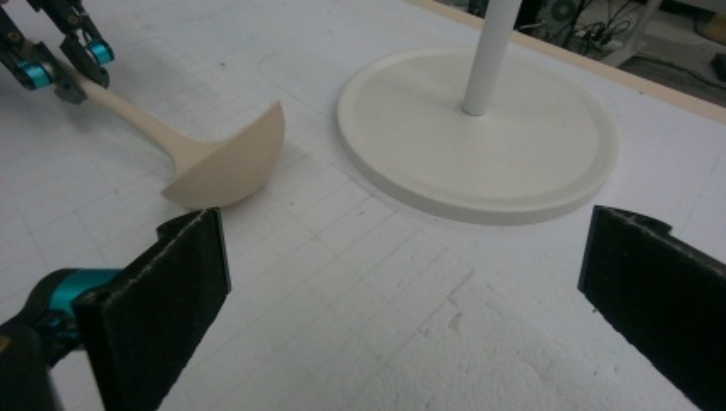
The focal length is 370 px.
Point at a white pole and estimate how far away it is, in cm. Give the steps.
Pixel: (497, 29)
Opposite edges: (477, 51), (503, 60)
Size in the image = sqrt((503 - 477)^2 + (60 - 51)^2) = 28 px
Physical size ≈ 1.9 cm
Depth = focal length * physical size / size in the image = 370 * 1.9 / 28 = 25.1 cm
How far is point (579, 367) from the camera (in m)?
0.170
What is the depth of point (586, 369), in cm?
17.0
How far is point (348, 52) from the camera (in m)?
0.367
